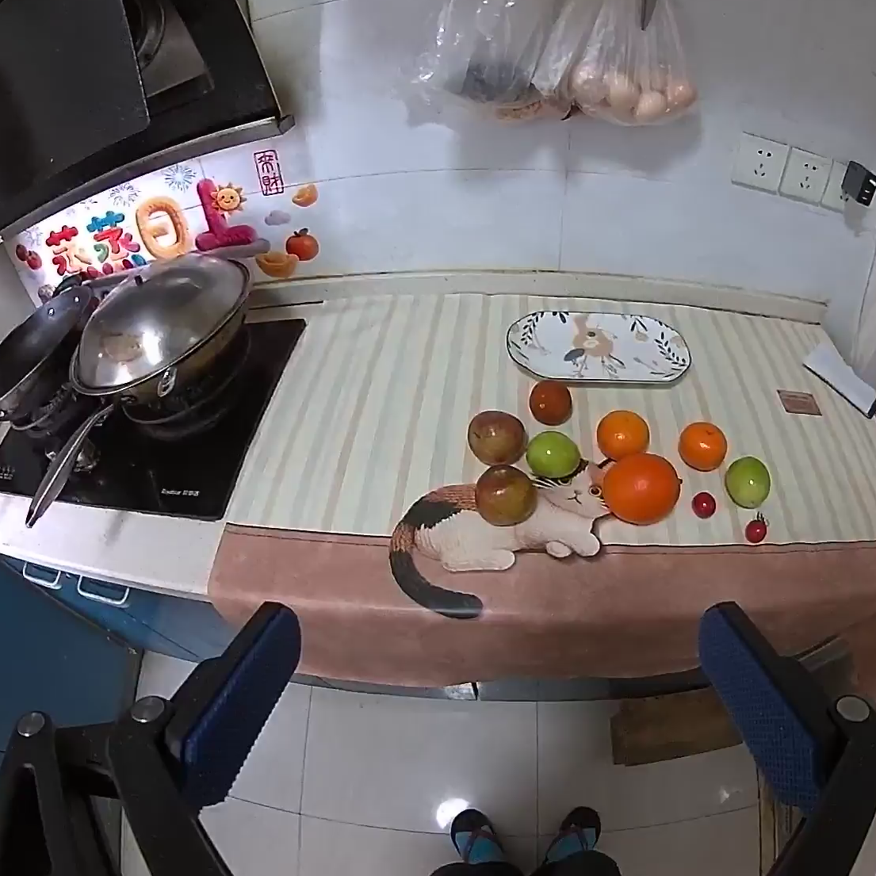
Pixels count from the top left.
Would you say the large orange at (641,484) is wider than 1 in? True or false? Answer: True.
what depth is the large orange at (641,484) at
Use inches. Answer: It's 19.9 in away.
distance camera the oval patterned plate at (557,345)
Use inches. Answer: It's about 28.3 in away.
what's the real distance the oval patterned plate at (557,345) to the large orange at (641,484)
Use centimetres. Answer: Around 29.8 cm.
